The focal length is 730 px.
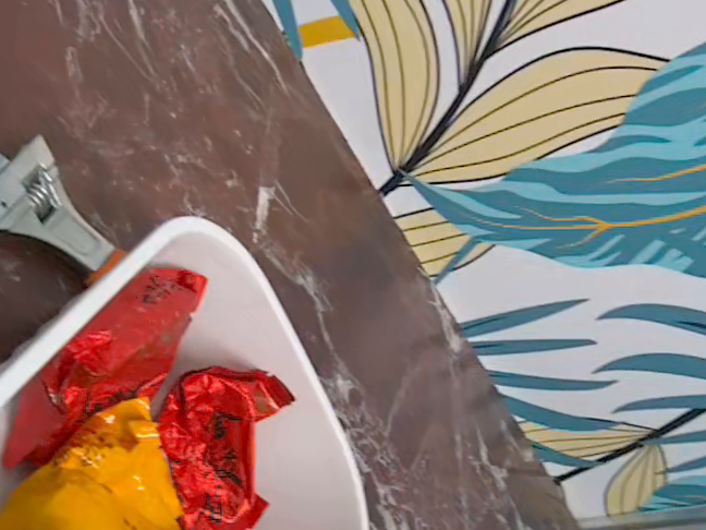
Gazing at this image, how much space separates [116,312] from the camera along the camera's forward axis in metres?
0.232

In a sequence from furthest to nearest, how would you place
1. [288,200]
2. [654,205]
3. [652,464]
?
[652,464]
[654,205]
[288,200]

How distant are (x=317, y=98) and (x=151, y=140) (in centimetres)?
23.6

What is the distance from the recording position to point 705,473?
3.017 ft

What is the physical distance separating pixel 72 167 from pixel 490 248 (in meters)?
0.484

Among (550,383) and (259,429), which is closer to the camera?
(259,429)

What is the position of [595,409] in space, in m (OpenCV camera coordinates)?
(0.235, 0.146, 0.864)

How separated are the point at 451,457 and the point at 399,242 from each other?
0.558ft

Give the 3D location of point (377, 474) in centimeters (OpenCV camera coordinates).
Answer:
(1.3, 13.0, 49.9)

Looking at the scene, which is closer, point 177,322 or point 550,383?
point 177,322

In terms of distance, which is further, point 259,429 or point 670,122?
point 670,122

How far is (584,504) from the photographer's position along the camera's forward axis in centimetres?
97.2

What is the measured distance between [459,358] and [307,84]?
0.272 meters

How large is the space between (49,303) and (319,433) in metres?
0.126

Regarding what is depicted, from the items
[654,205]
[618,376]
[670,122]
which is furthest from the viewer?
[618,376]

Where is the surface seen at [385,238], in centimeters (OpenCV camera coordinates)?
(1.9, -1.8, 63.3)

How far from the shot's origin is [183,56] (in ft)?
1.420

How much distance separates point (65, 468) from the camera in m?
0.219

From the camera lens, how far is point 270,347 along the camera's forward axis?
0.307 metres

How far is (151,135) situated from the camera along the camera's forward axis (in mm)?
379

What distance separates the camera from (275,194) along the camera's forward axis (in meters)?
0.484

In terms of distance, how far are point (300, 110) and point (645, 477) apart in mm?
605

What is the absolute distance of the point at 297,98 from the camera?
0.559 metres
